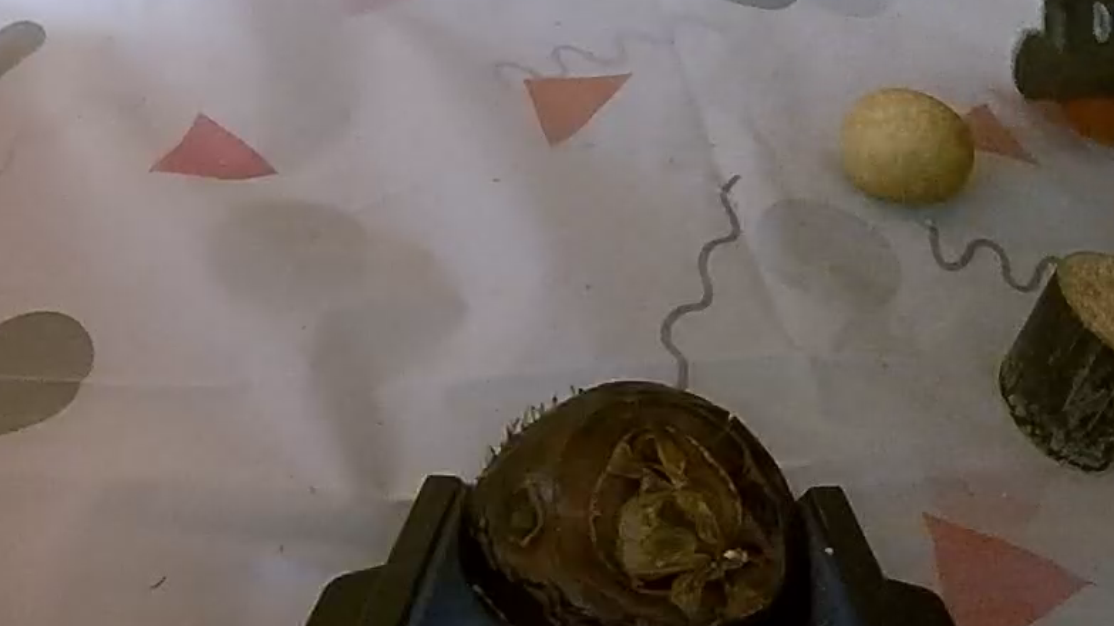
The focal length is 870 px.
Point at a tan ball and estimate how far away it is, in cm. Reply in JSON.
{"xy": [906, 147], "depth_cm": 17.3}
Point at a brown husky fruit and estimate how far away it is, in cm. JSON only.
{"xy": [632, 544], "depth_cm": 10.0}
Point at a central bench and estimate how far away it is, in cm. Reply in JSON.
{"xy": [353, 195], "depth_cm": 16.4}
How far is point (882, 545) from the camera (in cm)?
12.2
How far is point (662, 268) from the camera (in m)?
0.16
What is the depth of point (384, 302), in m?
0.15
